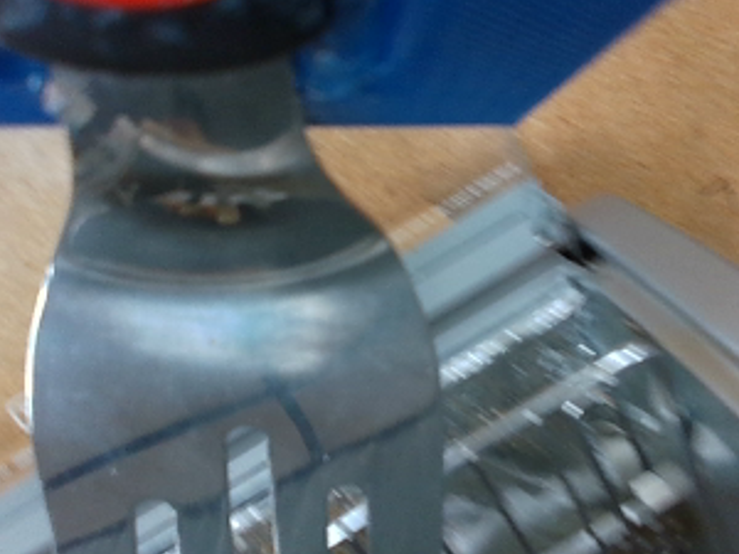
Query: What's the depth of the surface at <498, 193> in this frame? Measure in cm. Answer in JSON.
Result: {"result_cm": 23.9}
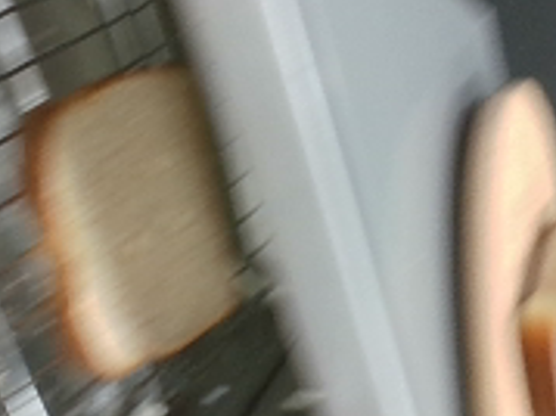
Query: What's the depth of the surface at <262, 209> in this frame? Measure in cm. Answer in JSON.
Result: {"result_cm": 25.5}
